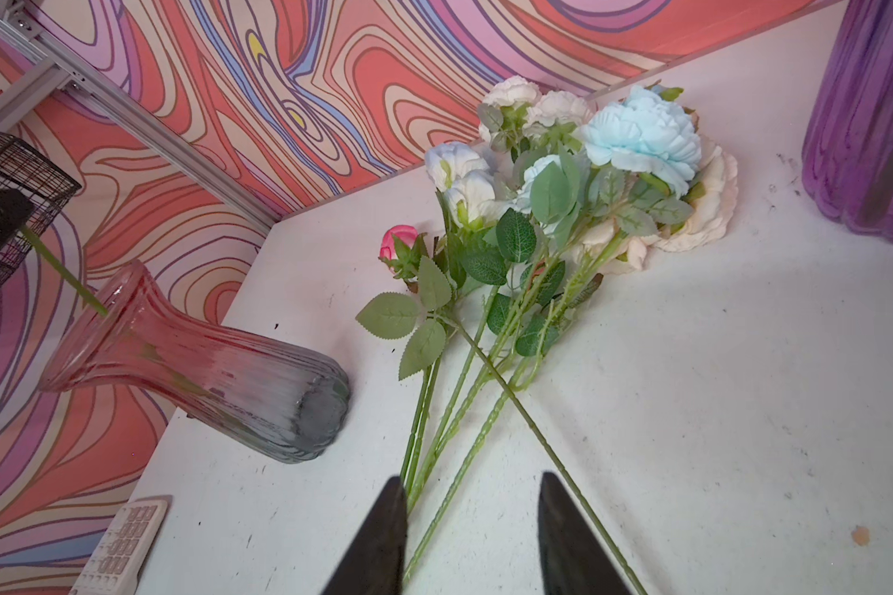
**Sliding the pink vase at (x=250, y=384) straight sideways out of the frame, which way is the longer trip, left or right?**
Right

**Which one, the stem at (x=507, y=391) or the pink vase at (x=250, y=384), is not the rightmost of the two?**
The pink vase

